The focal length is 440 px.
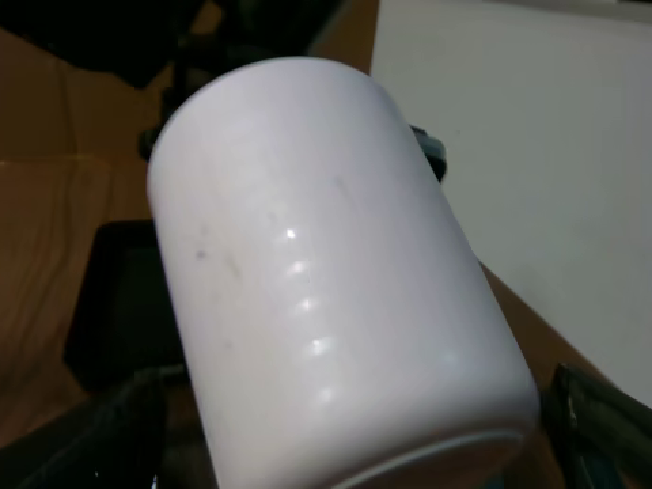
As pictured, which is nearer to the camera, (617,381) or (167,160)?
(167,160)

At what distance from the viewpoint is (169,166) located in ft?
0.345

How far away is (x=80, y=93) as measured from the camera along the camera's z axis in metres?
0.835

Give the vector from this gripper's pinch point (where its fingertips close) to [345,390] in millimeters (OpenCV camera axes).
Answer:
(-2, -12, -28)

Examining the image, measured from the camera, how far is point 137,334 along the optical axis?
1.633 feet

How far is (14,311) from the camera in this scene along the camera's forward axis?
0.517 meters

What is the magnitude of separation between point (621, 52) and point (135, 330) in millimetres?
611

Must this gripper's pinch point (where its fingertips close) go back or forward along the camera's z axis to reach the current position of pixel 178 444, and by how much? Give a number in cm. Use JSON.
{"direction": "forward", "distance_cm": 29.5}

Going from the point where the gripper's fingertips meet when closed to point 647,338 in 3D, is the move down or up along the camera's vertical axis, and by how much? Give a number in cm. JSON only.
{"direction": "down", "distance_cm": 6.5}

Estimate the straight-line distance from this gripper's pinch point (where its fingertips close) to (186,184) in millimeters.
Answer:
59

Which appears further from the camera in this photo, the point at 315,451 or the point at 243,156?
the point at 243,156

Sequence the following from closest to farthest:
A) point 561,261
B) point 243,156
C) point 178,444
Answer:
point 243,156
point 178,444
point 561,261

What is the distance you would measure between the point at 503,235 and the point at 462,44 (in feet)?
1.017

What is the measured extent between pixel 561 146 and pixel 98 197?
2.355 feet

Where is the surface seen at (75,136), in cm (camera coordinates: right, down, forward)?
(-48.5, -21.0, 87.4)

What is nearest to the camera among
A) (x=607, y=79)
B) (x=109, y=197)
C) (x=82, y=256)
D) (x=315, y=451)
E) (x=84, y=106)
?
(x=315, y=451)

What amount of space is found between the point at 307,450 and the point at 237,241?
0.039 m

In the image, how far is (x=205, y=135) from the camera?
0.100m

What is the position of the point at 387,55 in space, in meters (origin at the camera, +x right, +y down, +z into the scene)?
(0.128, -0.391, 0.899)

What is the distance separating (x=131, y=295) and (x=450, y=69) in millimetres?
589

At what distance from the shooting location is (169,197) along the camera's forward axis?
10.3cm

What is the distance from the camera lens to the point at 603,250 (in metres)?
0.482

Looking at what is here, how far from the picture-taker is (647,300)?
1.442 ft

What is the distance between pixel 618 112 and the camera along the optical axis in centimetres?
45.5

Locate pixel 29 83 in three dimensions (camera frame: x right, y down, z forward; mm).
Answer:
(-532, -289, 809)

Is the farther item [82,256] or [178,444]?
[82,256]
